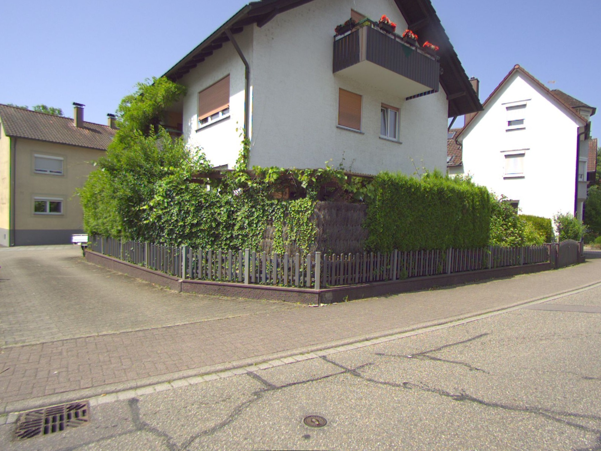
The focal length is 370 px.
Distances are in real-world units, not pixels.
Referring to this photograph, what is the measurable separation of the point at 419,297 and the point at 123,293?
601 cm

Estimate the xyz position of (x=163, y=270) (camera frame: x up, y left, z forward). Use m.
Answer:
(-1.01, 3.18, 8.54)

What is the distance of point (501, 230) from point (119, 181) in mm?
11557

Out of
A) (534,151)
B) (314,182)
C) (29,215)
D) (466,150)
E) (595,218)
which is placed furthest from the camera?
(595,218)

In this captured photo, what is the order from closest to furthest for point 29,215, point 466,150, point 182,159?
point 182,159 → point 466,150 → point 29,215

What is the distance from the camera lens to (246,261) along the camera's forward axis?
24.2 ft

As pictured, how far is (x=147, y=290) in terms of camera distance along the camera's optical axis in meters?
7.80

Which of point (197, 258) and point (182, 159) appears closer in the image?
point (197, 258)

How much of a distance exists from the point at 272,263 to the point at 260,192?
152 centimetres

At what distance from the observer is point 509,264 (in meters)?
11.9

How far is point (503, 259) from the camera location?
468 inches

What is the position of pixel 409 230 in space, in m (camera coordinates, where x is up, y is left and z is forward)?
(-0.12, -2.53, 8.60)

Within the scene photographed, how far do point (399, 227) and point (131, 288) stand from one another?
604 cm

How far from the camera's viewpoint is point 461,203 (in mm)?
9971

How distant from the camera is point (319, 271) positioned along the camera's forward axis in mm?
7067

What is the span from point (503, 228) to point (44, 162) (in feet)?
93.0

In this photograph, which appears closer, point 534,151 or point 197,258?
point 197,258

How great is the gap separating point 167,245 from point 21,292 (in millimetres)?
2951

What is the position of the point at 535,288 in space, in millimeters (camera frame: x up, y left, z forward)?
(-1504, -5824, 9260)

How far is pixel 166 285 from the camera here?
26.4 ft

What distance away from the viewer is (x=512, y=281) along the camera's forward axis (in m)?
10.2

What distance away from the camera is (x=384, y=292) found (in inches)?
316

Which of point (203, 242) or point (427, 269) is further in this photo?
point (427, 269)
